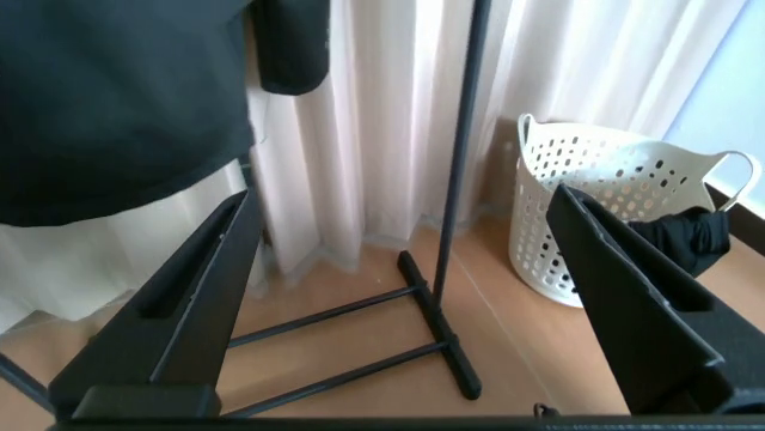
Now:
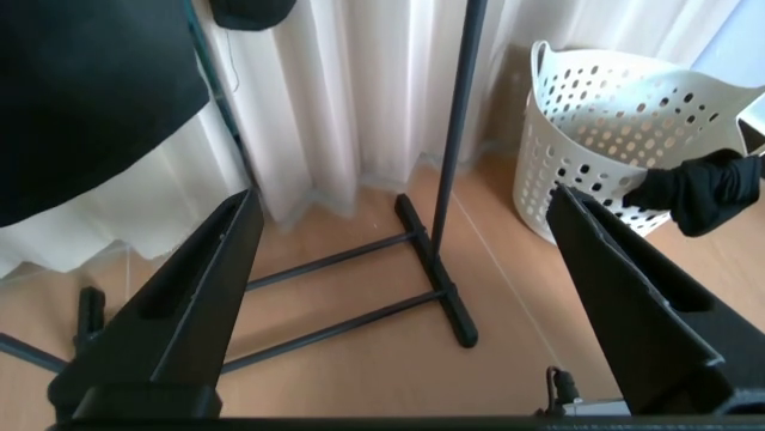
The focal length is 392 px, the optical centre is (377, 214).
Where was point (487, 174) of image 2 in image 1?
[483, 234]
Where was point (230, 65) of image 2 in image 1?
[257, 126]
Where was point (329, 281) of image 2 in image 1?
[333, 333]
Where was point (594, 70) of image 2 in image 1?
[575, 140]
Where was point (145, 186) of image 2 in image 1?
[165, 235]
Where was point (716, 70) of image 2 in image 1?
[682, 142]
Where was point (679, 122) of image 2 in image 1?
[654, 186]
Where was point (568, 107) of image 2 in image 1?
[554, 172]
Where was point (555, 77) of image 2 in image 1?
[540, 145]
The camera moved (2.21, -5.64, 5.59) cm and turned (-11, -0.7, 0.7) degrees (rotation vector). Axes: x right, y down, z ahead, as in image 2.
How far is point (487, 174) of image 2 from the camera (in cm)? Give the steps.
In image 1: (483, 234)
Lens distortion: small
Corrected for the turn = (483, 234) rotated by (11, 0.7, -0.7) degrees = (489, 157)
Parallax in y = 157 − 174 = -17 px
Pixels from centre = 157 − 214 = -57 px
Depth = (focal length × move down − pixels from centre × move ahead) ÷ parallax = (392 × (-5.64) − (-57) × 5.59) ÷ (-17) = (-2210.88 − (-318.63)) ÷ (-17) = -1892.25 ÷ (-17) = 111.3 cm
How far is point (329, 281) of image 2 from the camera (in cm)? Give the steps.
In image 1: (333, 333)
Lens distortion: small
Corrected for the turn = (333, 333) rotated by (11, 0.7, -0.7) degrees = (340, 255)
Parallax in y = 255 − 281 = -26 px
Pixels from centre = 255 − 214 = 41 px
Depth = (focal length × move down − pixels from centre × move ahead) ÷ parallax = (392 × (-5.64) − 41 × 5.59) ÷ (-26) = (-2210.88 − 229.19) ÷ (-26) = -2440.07 ÷ (-26) = 93.8 cm
